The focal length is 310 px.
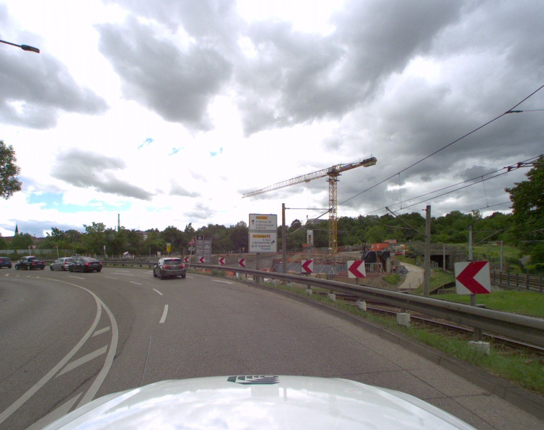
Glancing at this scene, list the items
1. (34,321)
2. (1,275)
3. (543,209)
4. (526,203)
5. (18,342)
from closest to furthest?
1. (18,342)
2. (34,321)
3. (1,275)
4. (526,203)
5. (543,209)

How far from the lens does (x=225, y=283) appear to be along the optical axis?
56.5 feet

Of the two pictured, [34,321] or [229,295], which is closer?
[34,321]

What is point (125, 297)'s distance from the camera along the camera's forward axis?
11899 millimetres

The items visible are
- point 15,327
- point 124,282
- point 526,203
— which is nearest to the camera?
point 15,327

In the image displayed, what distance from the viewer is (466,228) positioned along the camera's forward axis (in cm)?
4144

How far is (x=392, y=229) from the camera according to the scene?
67.6ft

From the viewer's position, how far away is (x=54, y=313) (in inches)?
337

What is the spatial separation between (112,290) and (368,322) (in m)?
13.7

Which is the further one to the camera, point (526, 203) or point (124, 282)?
point (526, 203)

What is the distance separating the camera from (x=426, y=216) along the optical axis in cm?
2142

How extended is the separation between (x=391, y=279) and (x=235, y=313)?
5613 centimetres

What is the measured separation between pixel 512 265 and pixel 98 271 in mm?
72274

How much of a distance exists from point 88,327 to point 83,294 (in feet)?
26.7

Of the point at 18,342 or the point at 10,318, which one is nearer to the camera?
the point at 18,342

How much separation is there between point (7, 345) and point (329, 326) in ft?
20.9

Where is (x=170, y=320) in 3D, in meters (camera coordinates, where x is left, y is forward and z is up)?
(2.53, 7.31, -2.57)

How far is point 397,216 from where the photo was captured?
20634mm

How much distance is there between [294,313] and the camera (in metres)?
8.03

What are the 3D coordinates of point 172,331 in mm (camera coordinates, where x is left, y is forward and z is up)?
(2094, 6114, -2400)

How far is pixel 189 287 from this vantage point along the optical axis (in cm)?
1568

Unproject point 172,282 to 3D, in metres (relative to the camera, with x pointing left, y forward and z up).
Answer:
(6.27, 18.65, -4.15)

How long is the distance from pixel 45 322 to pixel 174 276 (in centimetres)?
1409
